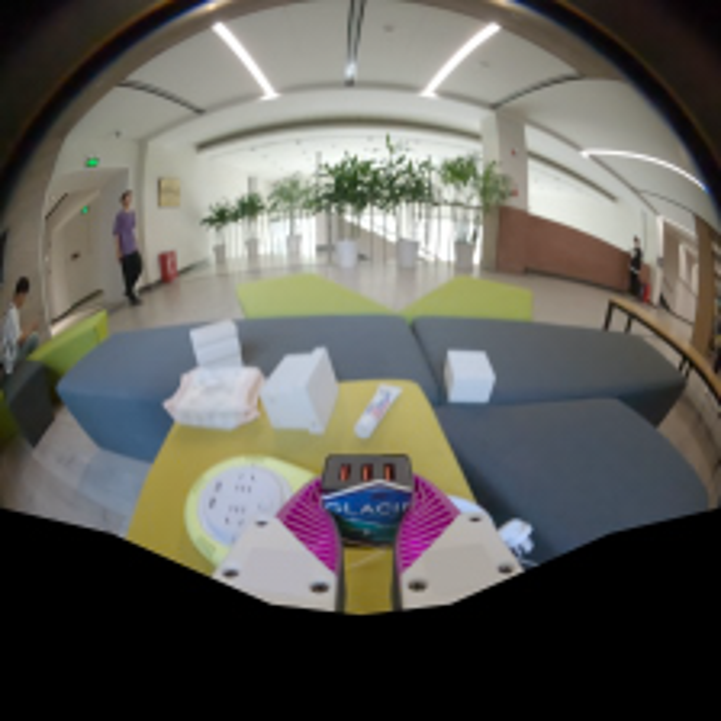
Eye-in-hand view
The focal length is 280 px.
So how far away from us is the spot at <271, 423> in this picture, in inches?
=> 14.6 inches
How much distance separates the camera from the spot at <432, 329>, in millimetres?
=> 785 millimetres
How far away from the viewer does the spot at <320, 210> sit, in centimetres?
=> 365.3 centimetres
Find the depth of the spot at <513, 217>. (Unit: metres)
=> 3.611 metres
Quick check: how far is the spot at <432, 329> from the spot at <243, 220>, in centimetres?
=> 552.3 centimetres
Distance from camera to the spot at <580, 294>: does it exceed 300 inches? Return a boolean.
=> false
